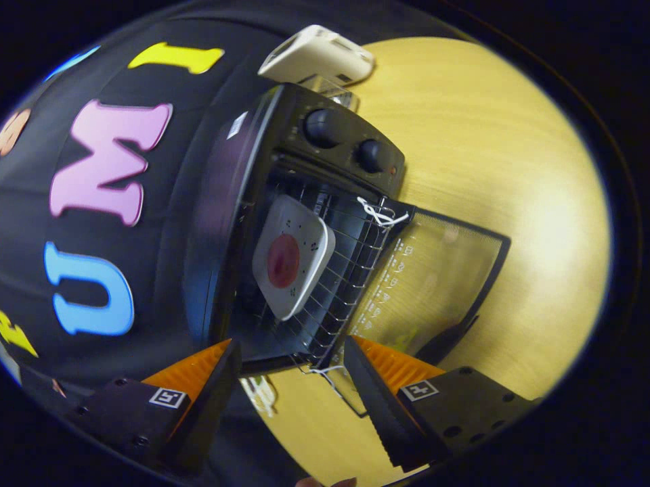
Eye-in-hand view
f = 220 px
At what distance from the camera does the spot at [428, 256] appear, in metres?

approx. 0.219 metres

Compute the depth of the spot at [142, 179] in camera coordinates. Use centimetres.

approx. 38.0 centimetres

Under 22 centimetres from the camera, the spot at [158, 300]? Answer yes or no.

no

